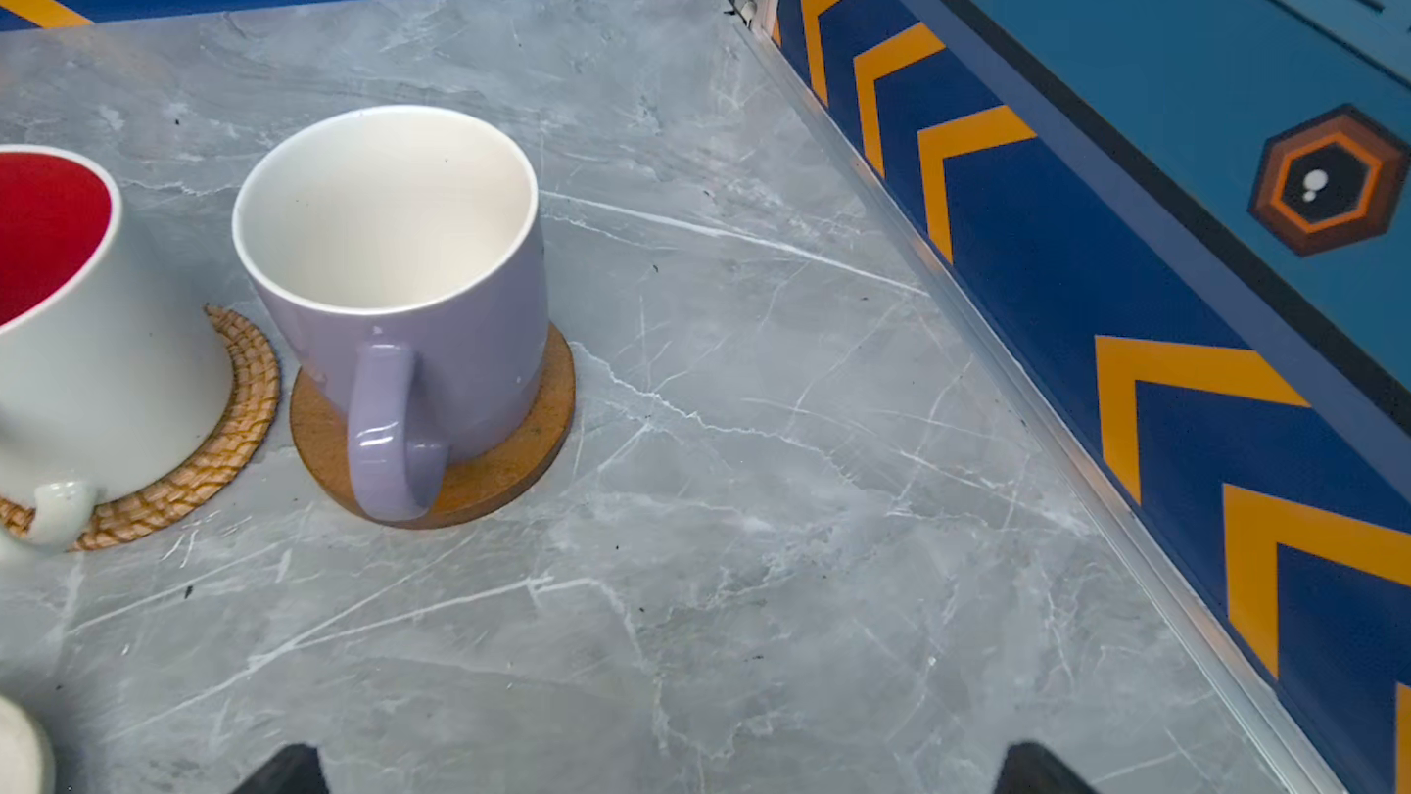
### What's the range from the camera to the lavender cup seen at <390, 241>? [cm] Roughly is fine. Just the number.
24

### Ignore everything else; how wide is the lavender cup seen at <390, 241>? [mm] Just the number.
77

